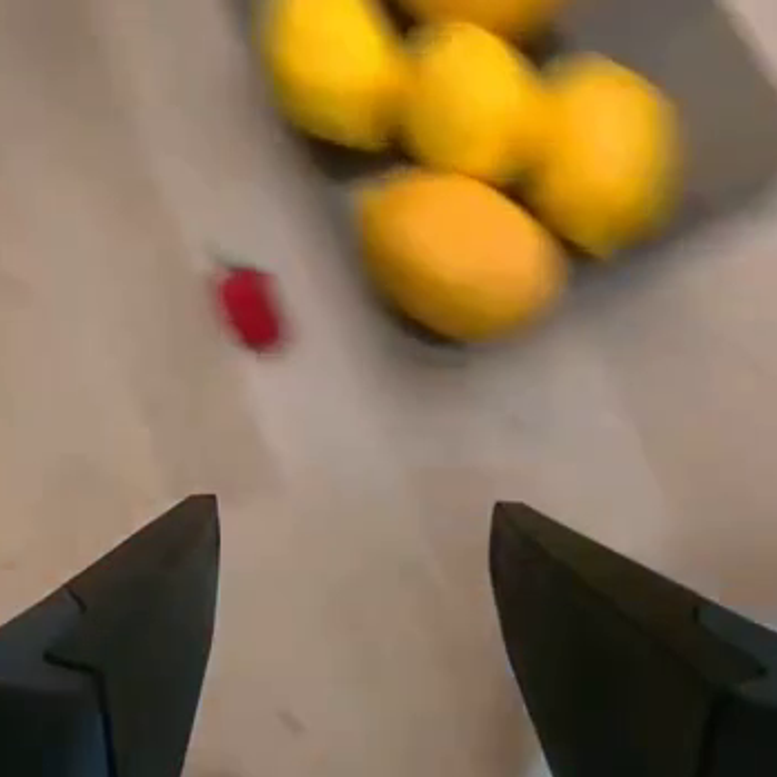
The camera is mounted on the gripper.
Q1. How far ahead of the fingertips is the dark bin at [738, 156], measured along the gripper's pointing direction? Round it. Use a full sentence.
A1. The fingertips would draw even with the dark bin at [738, 156] after a forward move of 16 centimeters.

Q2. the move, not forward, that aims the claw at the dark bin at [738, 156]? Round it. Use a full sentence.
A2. The end effector points straight at the dark bin at [738, 156] after shifting 14 centimeters to the right and 5 centimeters up.

